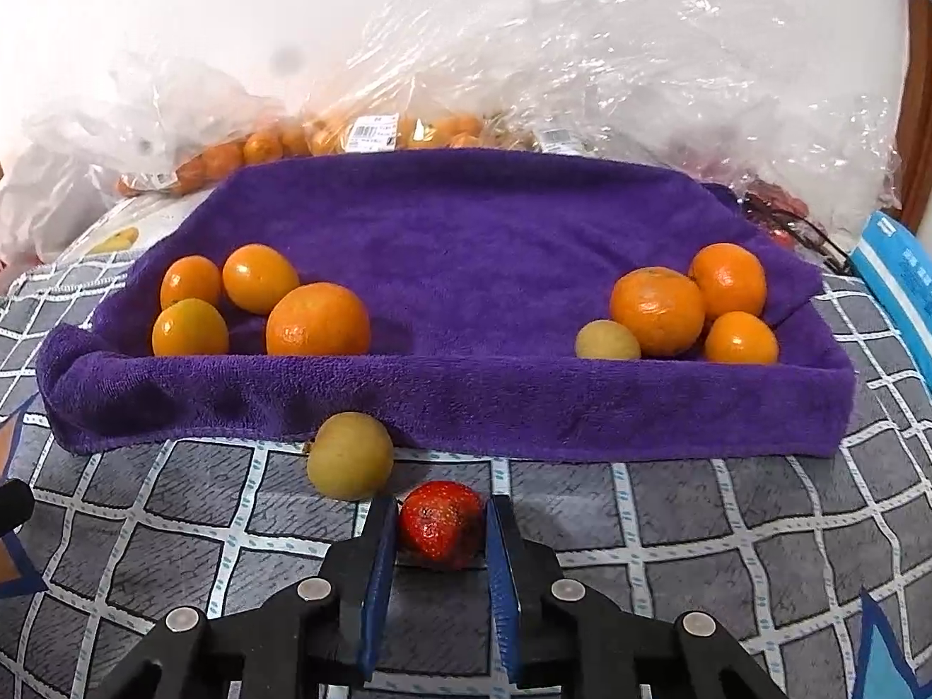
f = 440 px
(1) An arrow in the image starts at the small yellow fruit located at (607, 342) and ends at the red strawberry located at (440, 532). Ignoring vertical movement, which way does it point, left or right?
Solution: Left
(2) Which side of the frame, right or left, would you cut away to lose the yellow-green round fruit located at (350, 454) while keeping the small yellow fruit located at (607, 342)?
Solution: Left
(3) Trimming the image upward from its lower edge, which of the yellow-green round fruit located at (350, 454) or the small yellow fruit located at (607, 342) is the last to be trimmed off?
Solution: The small yellow fruit
